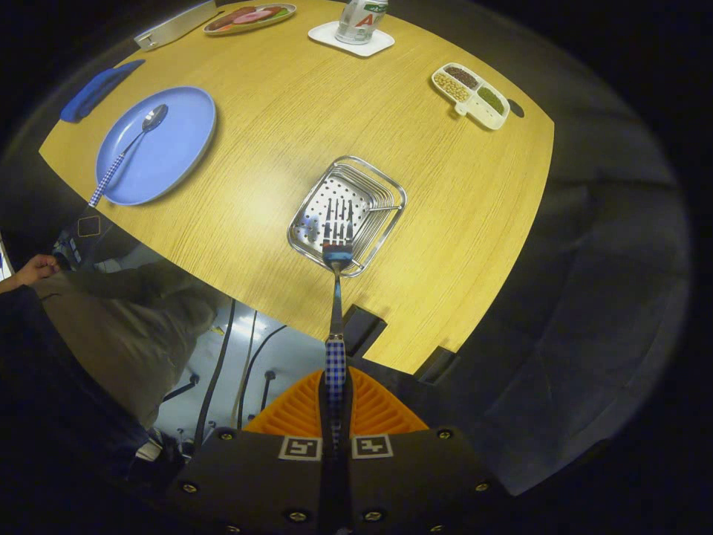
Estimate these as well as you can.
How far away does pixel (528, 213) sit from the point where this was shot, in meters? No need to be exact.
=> 0.37 m from the camera.
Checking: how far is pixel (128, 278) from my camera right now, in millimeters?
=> Estimated at 389 mm.
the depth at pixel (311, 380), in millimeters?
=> Close to 119 mm.
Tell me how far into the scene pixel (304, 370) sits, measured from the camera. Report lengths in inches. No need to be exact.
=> I'd say 44 in.
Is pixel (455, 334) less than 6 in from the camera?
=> No
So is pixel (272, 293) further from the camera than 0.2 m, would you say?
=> Yes
